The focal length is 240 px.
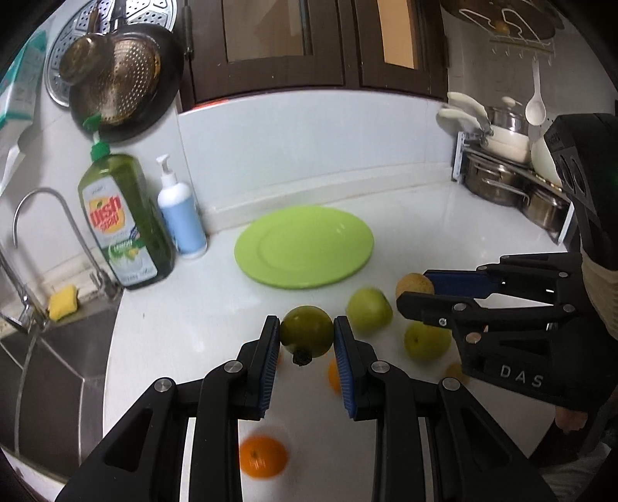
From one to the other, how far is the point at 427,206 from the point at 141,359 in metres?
0.612

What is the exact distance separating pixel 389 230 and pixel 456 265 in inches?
5.57

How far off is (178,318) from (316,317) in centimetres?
25.4

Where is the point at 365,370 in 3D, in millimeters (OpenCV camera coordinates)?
(22, 40, 79)

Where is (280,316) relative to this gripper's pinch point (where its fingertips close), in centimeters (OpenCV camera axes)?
(-3.0, 3.1, 15.2)

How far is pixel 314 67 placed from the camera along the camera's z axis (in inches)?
15.61

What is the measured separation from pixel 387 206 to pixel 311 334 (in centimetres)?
45.5

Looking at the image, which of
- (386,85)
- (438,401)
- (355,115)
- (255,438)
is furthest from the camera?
(386,85)

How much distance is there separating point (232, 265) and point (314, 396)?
24.6cm

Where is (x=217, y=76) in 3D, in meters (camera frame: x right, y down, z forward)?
(-0.178, -0.374, 0.344)

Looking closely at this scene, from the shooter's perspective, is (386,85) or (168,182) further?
(386,85)

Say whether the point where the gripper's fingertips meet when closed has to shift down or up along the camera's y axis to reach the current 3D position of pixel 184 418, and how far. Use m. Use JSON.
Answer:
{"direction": "down", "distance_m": 0.020}

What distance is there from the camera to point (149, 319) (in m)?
0.285

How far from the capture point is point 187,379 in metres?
0.215

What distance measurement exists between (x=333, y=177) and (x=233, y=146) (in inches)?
9.00

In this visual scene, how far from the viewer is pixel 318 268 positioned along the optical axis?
13.35 inches

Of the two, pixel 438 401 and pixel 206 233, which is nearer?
pixel 438 401

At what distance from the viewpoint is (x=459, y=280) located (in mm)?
136

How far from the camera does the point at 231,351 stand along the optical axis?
24.6cm

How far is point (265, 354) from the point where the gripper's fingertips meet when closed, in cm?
4.6

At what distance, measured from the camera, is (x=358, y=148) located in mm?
485

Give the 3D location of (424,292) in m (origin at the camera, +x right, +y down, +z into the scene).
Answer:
(0.072, 0.019, 0.131)

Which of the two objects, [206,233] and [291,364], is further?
[206,233]

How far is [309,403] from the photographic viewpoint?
0.194m

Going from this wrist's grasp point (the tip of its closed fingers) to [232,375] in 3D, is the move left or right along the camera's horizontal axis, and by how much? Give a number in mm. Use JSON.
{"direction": "left", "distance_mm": 25}

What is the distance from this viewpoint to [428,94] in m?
0.512

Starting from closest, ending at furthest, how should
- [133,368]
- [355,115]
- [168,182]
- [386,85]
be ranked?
[133,368], [168,182], [355,115], [386,85]
